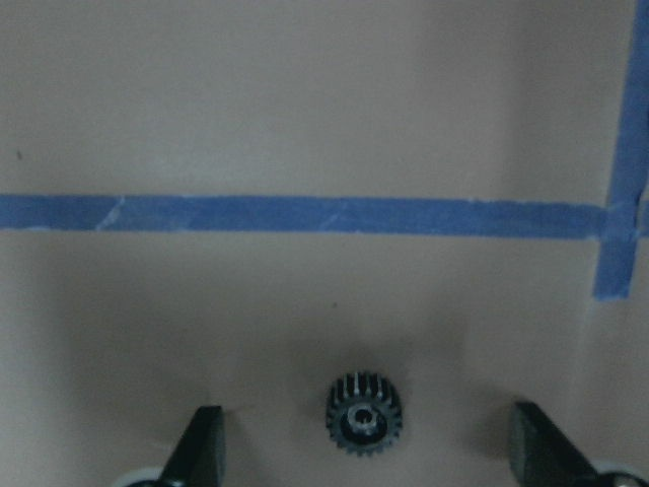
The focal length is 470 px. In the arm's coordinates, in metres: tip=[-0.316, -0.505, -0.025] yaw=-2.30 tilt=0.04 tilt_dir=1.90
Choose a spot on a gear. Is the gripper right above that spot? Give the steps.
Gear: at (363, 406)
Where the gripper would land: (363, 414)
Offset right in the image: about -0.001 m
Offset up in the image: about 0.015 m
Image right, in the arm's axes = (cos(yaw), sin(yaw)) = (cos(-2.30), sin(-2.30)) = (-0.666, -0.746)
Image up, in the arm's axes = (-sin(yaw), cos(yaw)) = (0.746, -0.666)
Move = offset right * image right + offset up * image up = -0.001 * (-0.666, -0.746) + 0.015 * (0.746, -0.666) = (0.012, -0.009) m
Goal = tip + move = (-0.316, -0.505) + (0.012, -0.009) = (-0.304, -0.514) m
Distance to move = sqrt(0.012^2 + (-0.009)^2) = 0.015 m
Lined up (within 0.02 m)? 0.015 < 0.02, so yes
